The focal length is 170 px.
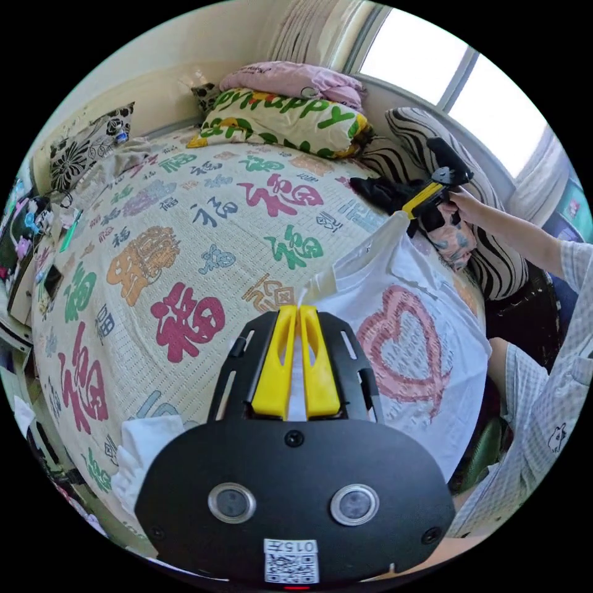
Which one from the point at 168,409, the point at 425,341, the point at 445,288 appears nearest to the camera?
the point at 168,409

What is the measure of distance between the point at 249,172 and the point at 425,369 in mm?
792

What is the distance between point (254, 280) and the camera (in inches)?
13.19

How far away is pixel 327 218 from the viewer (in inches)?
17.83

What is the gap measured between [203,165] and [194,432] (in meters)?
0.795

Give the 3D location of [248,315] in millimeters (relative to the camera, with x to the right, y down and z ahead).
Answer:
(-93, 21, 305)

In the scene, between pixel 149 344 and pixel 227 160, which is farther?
pixel 227 160

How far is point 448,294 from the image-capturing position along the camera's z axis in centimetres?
45.0

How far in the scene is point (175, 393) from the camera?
0.742ft

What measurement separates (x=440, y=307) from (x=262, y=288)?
48.5cm

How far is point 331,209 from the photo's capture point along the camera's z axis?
477mm

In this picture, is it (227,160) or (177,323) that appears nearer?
(177,323)

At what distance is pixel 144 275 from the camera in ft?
0.937

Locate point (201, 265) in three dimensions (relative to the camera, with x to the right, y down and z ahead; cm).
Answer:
(-20.7, -7.9, 32.5)

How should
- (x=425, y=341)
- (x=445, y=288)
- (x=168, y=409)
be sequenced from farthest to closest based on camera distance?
1. (x=445, y=288)
2. (x=425, y=341)
3. (x=168, y=409)

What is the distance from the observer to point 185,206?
1.250ft

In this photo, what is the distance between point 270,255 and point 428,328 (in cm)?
42.6

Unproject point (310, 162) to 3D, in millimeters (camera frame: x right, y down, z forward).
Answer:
(48, -626, 620)

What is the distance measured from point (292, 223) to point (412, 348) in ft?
1.362

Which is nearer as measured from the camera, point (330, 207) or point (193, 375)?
point (193, 375)

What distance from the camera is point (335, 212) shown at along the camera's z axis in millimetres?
473

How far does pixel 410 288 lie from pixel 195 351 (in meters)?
0.509

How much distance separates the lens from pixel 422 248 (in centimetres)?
53.1
